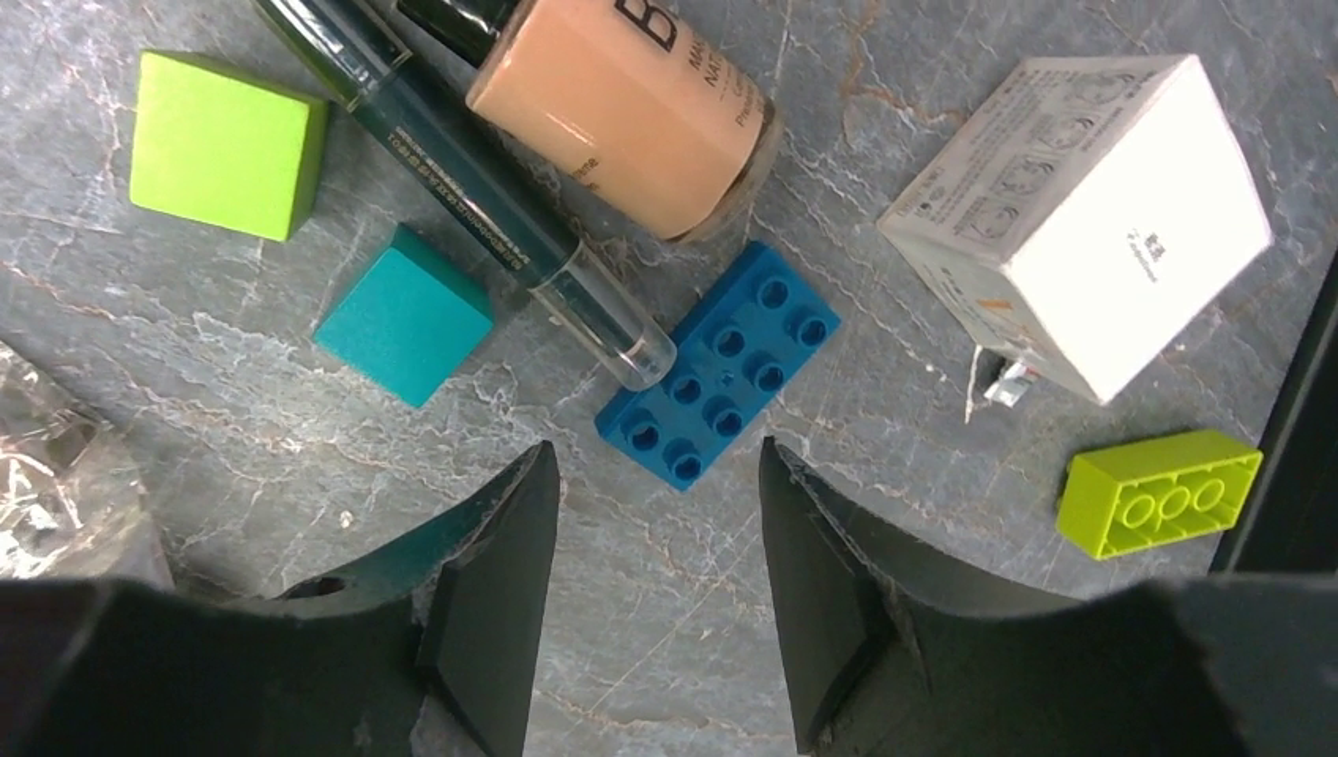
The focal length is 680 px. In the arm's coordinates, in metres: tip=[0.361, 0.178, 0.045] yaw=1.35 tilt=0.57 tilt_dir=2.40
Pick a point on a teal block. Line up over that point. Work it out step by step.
Teal block: at (406, 327)
Where the gripper would land: (627, 408)
Gap right in the image: about -0.048 m
Gap up in the image: about 0.031 m
Image right, in the arm's axes = (cos(yaw), sin(yaw)) = (cos(1.35), sin(1.35)) = (0.219, 0.976)
Image up, in the arm's axes = (-sin(yaw), cos(yaw)) = (-0.976, 0.219)
Move = gap right * image right + gap up * image up = -0.048 * (0.219, 0.976) + 0.031 * (-0.976, 0.219) = (-0.041, -0.040) m
New position = tip + move = (0.361, 0.178) + (-0.041, -0.040) = (0.320, 0.138) m
Length of the move = sqrt((-0.041)^2 + (-0.040)^2) = 0.057 m
Lined up before the move (within 0.02 m)? 0.057 >= 0.02, so no
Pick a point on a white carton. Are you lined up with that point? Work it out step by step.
White carton: at (1075, 227)
Where the gripper would land: (627, 408)
Gap right in the image: about 0.087 m
Gap up in the image: about 0.048 m
Image right, in the arm's axes = (cos(yaw), sin(yaw)) = (cos(1.35), sin(1.35)) = (0.219, 0.976)
Image up, in the arm's axes = (-sin(yaw), cos(yaw)) = (-0.976, 0.219)
Move = gap right * image right + gap up * image up = 0.087 * (0.219, 0.976) + 0.048 * (-0.976, 0.219) = (-0.028, 0.095) m
New position = tip + move = (0.361, 0.178) + (-0.028, 0.095) = (0.333, 0.273) m
Length of the move = sqrt((-0.028)^2 + 0.095^2) = 0.099 m
Lined up (within 0.02 m)? 0.099 >= 0.02, so no
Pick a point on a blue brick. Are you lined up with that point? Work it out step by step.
Blue brick: at (764, 322)
Where the gripper would land: (627, 408)
Gap right in the image: about 0.036 m
Gap up in the image: about 0.019 m
Image right, in the arm's axes = (cos(yaw), sin(yaw)) = (cos(1.35), sin(1.35)) = (0.219, 0.976)
Image up, in the arm's axes = (-sin(yaw), cos(yaw)) = (-0.976, 0.219)
Move = gap right * image right + gap up * image up = 0.036 * (0.219, 0.976) + 0.019 * (-0.976, 0.219) = (-0.011, 0.039) m
New position = tip + move = (0.361, 0.178) + (-0.011, 0.039) = (0.350, 0.217) m
Length of the move = sqrt((-0.011)^2 + 0.039^2) = 0.041 m
Lined up (within 0.02 m)? 0.041 >= 0.02, so no
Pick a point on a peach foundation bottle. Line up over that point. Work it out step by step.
Peach foundation bottle: at (606, 85)
Where the gripper would land: (627, 408)
Gap right in the image: about -0.010 m
Gap up in the image: about 0.075 m
Image right, in the arm's axes = (cos(yaw), sin(yaw)) = (cos(1.35), sin(1.35)) = (0.219, 0.976)
Image up, in the arm's axes = (-sin(yaw), cos(yaw)) = (-0.976, 0.219)
Move = gap right * image right + gap up * image up = -0.010 * (0.219, 0.976) + 0.075 * (-0.976, 0.219) = (-0.075, 0.007) m
New position = tip + move = (0.361, 0.178) + (-0.075, 0.007) = (0.286, 0.185) m
Length of the move = sqrt((-0.075)^2 + 0.007^2) = 0.075 m
Lined up before the move (within 0.02 m)? 0.075 >= 0.02, so no
